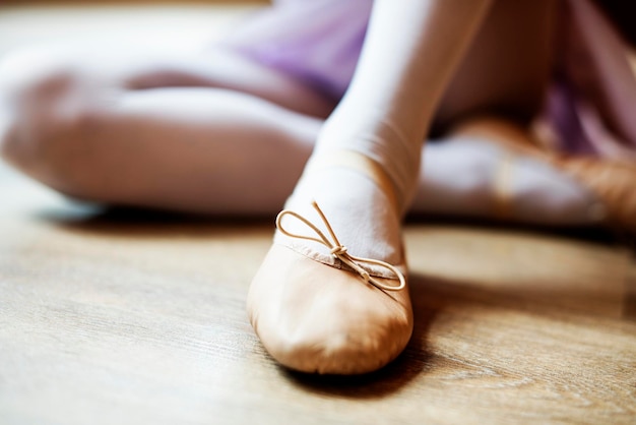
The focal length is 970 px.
- Give the depth of the point at (496, 335) relative to the camera. Round it.
- Approximately 49 cm
- What depth does the camera see the pink ballet shoe at (330, 301) at? Round it.
- Approximately 42 cm
- depth of the ribbon tie
Round it.
- Approximately 45 cm
- Say the depth of the point at (37, 337). Round it.
- Approximately 44 cm
- Is the point at (8, 363) less than 20 cm out from the lens?
- No
- i need the depth for the point at (388, 329)
Round it.
- Approximately 42 cm
- how far between the ribbon tie at (341, 249) and the pink ballet shoe at (330, 301)
Round it.
- Approximately 3 cm
